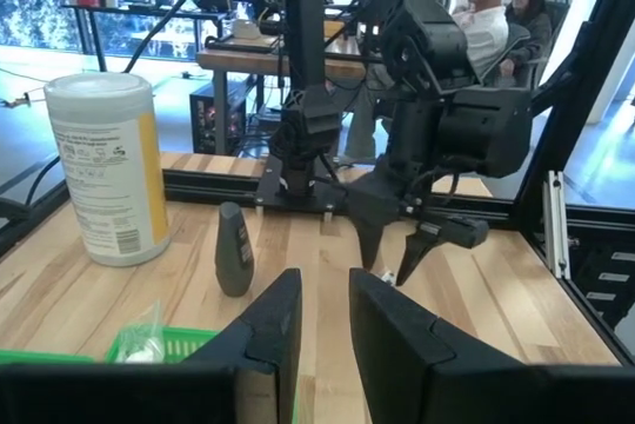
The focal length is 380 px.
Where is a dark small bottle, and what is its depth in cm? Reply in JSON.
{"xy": [234, 253], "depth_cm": 40.8}
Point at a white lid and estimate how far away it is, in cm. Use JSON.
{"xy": [82, 90], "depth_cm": 38.5}
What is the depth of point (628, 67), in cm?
357.4
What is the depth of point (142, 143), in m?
0.423
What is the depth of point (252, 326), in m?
0.069
